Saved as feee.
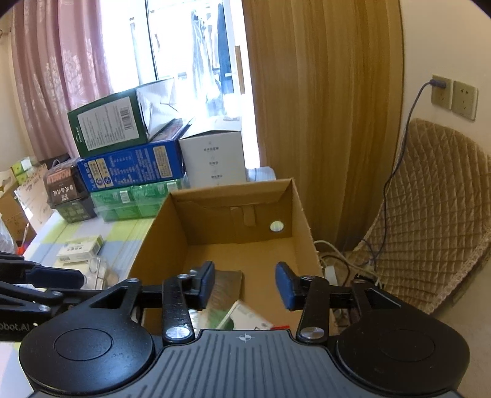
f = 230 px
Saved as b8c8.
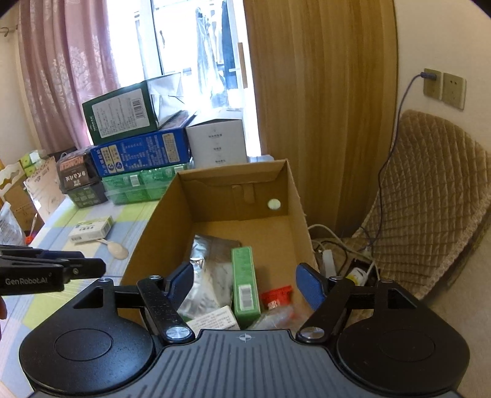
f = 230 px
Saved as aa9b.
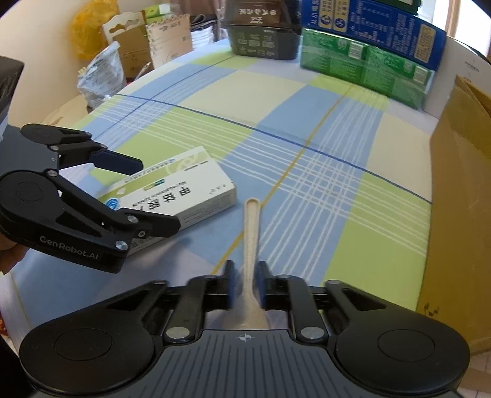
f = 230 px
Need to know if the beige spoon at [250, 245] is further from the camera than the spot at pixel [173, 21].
No
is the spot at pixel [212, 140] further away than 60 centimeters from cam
No
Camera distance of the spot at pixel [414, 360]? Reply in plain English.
Looks like 3.7 centimeters.
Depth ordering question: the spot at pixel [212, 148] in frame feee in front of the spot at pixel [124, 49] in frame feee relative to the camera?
Yes
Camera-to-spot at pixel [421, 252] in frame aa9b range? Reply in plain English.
Estimated at 17.0 centimeters.
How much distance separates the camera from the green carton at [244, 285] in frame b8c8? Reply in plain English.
It's roughly 29.2 centimeters from the lens.
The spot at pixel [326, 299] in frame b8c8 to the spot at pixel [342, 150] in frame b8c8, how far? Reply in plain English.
76.1 centimeters or so.
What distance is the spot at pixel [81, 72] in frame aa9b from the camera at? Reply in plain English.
It's 73.5 centimeters away.
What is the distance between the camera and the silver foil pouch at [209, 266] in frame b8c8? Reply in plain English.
About 32.2 centimeters from the camera.
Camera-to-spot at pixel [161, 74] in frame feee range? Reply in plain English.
It's roughly 139.9 centimeters from the lens.
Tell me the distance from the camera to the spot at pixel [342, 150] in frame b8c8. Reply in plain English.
That's 72.5 centimeters.
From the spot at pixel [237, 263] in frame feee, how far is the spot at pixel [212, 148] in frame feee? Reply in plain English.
That's roughly 23.8 centimeters.
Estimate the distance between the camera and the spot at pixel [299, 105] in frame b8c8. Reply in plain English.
About 63.3 centimeters.
